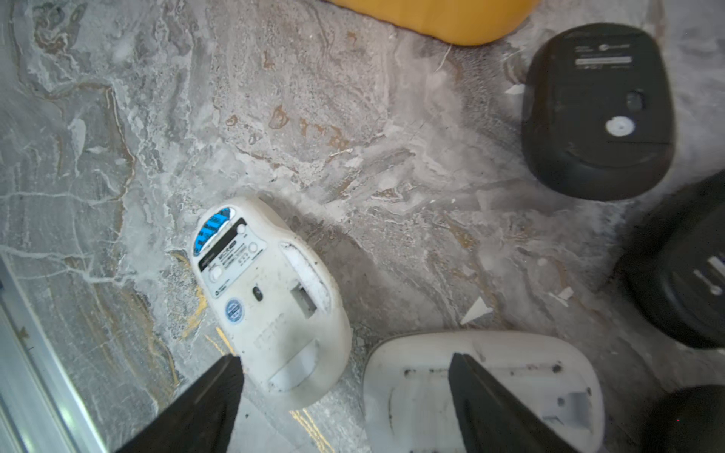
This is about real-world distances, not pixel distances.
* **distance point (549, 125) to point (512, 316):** 98 millimetres.
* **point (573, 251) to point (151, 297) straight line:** 260 millimetres.
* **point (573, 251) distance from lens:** 146 millimetres.
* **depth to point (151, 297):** 164 millimetres.
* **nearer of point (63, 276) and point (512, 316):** Point (512, 316).
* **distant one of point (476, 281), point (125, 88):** Point (125, 88).
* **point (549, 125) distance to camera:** 129 millimetres.
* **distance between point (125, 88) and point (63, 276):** 131 millimetres.
